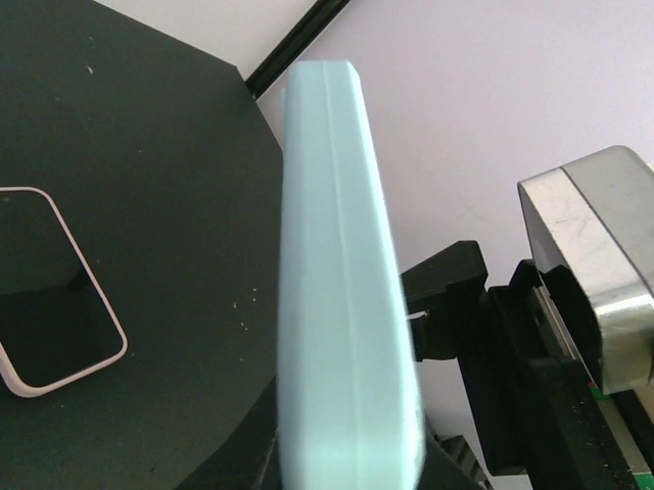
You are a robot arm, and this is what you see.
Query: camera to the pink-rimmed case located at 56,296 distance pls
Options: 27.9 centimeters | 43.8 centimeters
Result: 27.9 centimeters
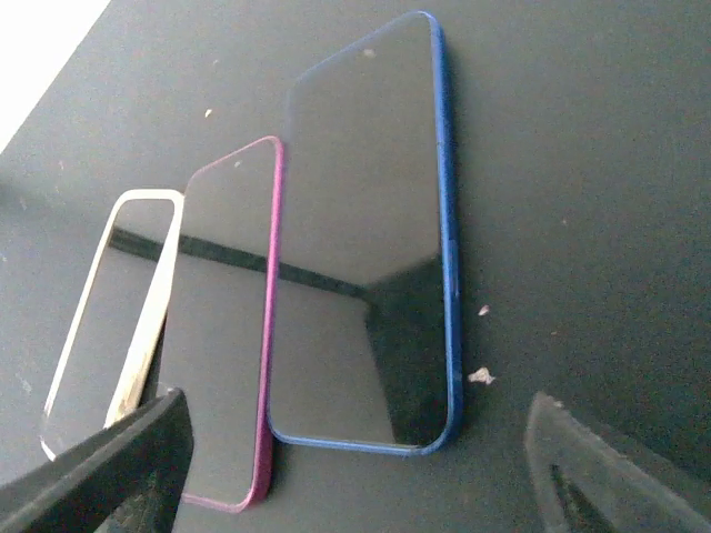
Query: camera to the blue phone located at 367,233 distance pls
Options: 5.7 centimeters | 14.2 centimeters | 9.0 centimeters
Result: 14.2 centimeters
